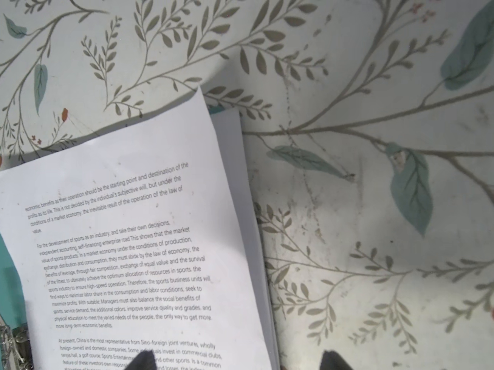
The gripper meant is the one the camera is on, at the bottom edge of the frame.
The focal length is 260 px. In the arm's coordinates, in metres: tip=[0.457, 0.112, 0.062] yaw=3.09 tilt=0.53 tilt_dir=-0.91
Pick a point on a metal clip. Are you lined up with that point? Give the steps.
Metal clip: at (13, 341)
Where the gripper would land: (268, 310)
Gap right in the image ≈ -0.220 m
Gap up in the image ≈ -0.055 m
Image right, in the arm's axes = (cos(yaw), sin(yaw)) = (cos(3.09), sin(3.09)) = (-0.999, 0.052)
Image up, in the arm's axes = (-sin(yaw), cos(yaw)) = (-0.052, -0.999)
Move = gap right · image right + gap up · image up = -0.220 · (-0.999, 0.052) + (-0.055) · (-0.052, -0.999) = (0.223, 0.044) m
Target = tip + move = (0.457, 0.112) + (0.223, 0.044) = (0.680, 0.156) m
Distance to move = √(0.223² + 0.044²) = 0.227 m
Lined up (within 0.02 m)? 0.227 ≥ 0.02, so no
